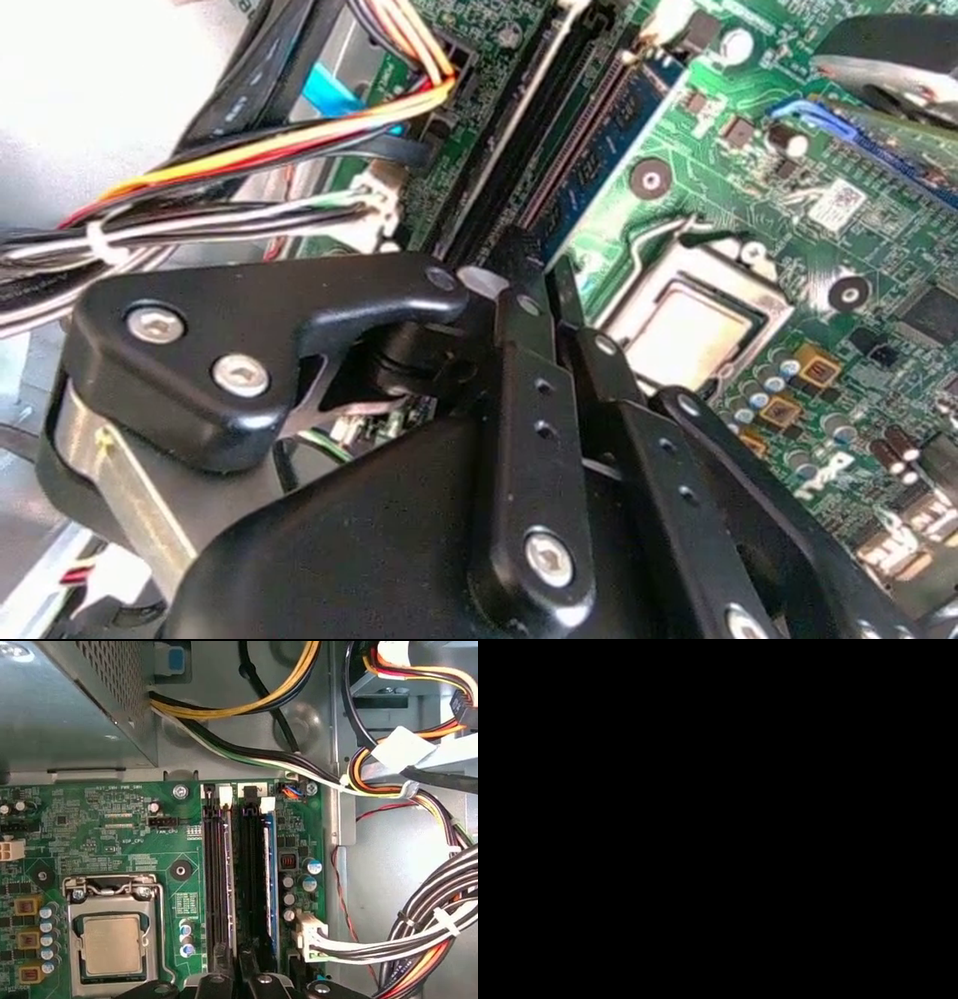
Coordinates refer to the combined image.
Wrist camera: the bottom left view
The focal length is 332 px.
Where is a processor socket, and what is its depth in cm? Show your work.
Position in the image: (112, 945)
Edges: (69, 938), (156, 931)
Size in the image = √((156 − 69)² + (938 − 931)²) = 87 px
Physical size ≈ 4.7 cm
Distance from the camera = focal length × physical size / size in the image = 332 × 4.7 / 87 = 17.9 cm
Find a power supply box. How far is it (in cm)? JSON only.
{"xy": [34, 684], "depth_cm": 6.7}
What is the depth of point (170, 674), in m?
0.190
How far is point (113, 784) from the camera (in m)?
0.181
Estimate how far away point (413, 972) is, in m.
0.138
